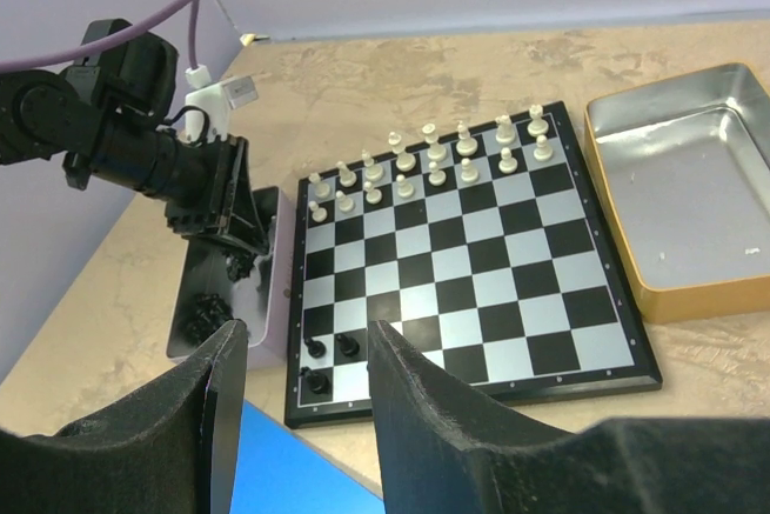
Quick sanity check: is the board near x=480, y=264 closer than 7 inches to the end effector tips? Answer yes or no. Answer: no
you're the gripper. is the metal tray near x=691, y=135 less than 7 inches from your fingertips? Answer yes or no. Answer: no
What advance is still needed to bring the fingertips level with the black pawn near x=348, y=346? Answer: I'd say 5.8 inches.
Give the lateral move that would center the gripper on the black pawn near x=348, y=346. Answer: Something like 1.3 inches to the right.
